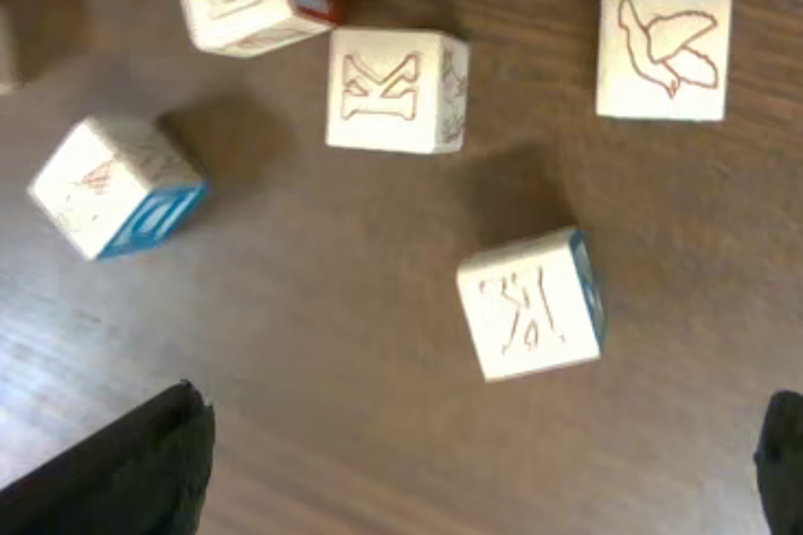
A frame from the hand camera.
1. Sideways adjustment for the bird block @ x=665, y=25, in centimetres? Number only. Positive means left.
-4.3
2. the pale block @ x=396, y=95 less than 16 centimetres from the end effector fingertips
yes
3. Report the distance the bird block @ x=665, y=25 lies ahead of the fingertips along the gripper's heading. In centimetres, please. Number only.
9.3
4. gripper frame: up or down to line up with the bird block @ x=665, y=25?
up
